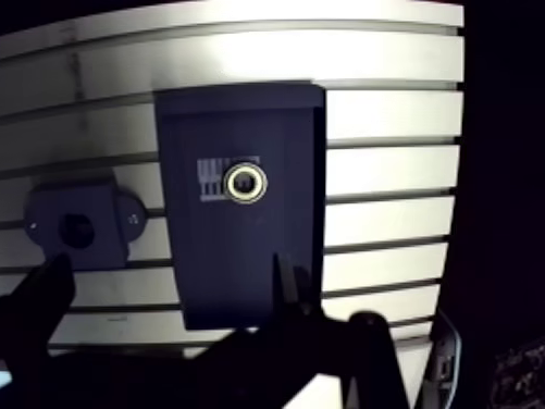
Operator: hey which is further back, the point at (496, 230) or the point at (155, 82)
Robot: point at (496, 230)
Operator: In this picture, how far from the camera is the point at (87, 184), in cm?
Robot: 31.5
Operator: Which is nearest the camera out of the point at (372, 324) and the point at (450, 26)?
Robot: point at (372, 324)
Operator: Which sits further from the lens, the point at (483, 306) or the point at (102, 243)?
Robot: point at (483, 306)
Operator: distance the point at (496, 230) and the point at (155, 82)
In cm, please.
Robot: 159.1
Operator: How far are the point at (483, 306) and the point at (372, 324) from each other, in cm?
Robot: 184.9
